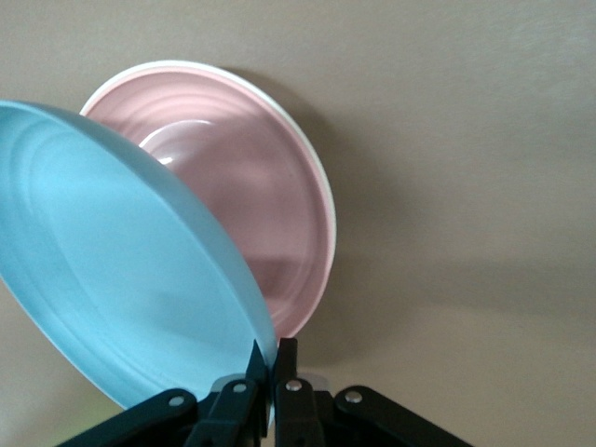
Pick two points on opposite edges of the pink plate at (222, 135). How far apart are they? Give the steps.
True span ≈ 15.8 cm
Edge pixels: (141, 65), (327, 275)
Span in pixels = √((327 − 141)² + (275 − 65)²) = 281 px
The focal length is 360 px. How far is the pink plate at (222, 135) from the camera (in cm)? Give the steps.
Depth = focal length × true span ÷ span in pixels = 360 × 15.8 ÷ 281 = 20.2 cm
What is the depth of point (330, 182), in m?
0.229
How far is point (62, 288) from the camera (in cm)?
20.2
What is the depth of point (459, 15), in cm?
18.2
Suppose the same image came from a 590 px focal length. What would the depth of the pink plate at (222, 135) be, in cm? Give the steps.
Depth = focal length × true span ÷ span in pixels = 590 × 15.8 ÷ 281 = 33.2 cm
